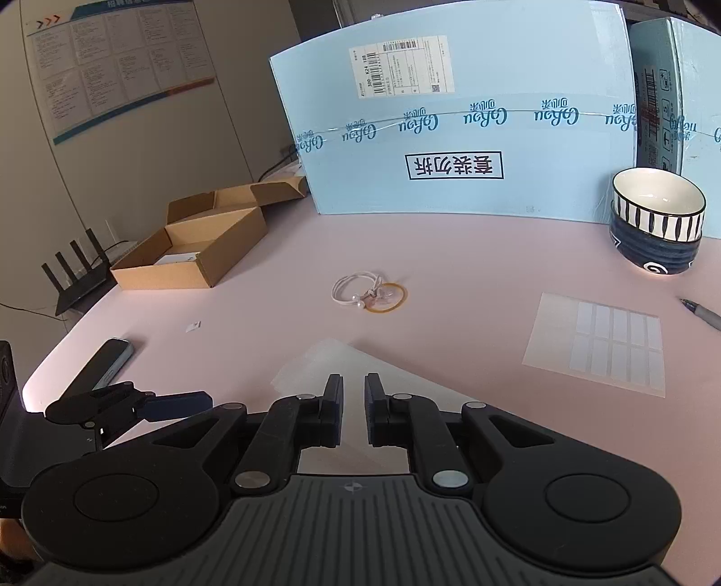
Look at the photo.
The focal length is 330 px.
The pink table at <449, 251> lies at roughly 0.363 meters from the camera.
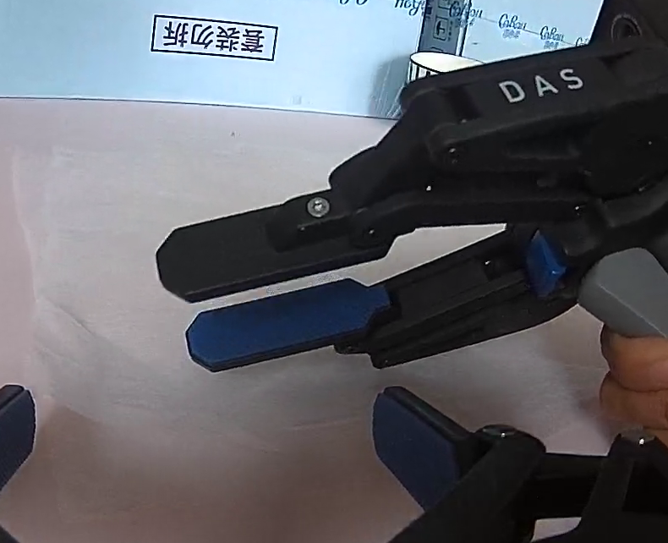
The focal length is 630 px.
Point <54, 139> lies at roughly 0.422 meters from the camera.
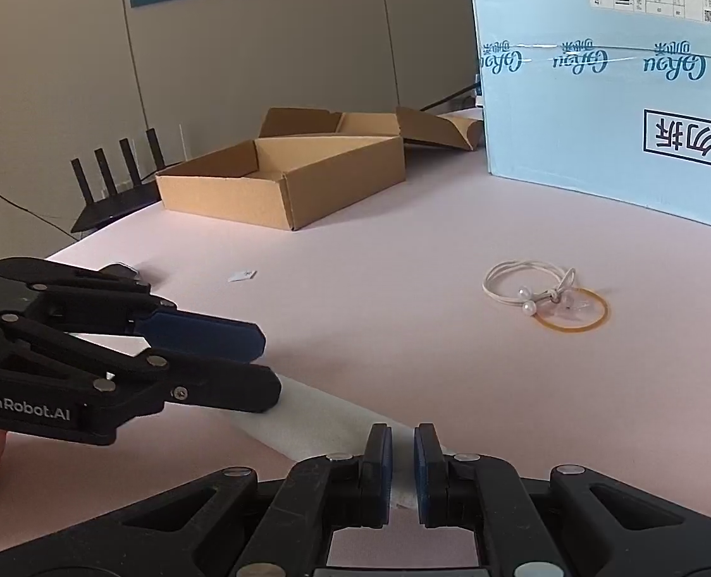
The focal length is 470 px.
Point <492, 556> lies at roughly 0.058 meters from the camera.
